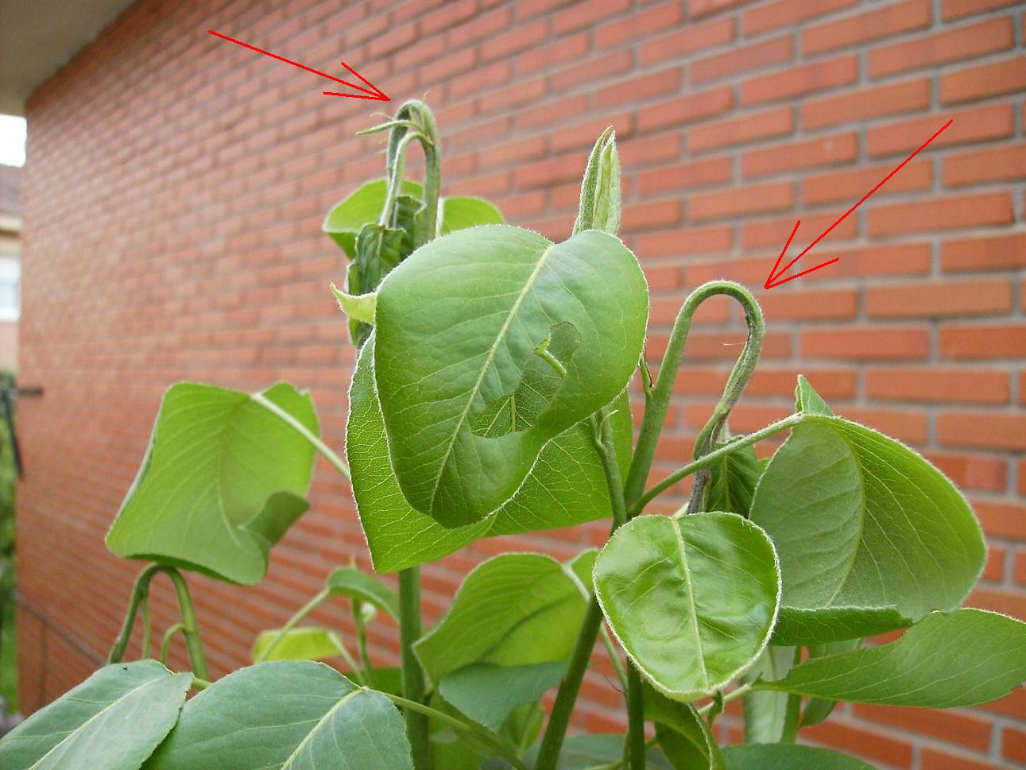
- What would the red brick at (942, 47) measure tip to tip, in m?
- That's around 0.20 m.
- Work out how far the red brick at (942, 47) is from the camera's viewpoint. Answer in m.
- 1.79 m from the camera.
